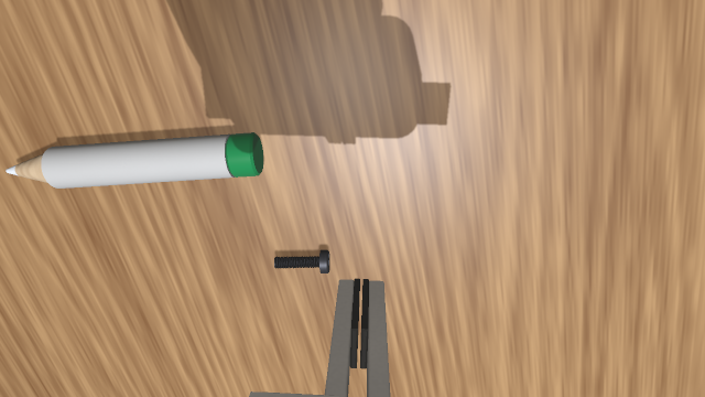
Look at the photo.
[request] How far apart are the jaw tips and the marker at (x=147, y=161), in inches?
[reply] About 4.7 in
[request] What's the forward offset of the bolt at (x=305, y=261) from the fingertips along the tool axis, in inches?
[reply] About 3.5 in
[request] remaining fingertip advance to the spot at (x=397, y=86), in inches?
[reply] About 3.8 in
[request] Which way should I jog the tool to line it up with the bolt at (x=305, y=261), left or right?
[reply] Left
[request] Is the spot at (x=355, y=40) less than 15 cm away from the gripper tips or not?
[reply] Yes
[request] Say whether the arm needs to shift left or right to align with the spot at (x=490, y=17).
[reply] Right
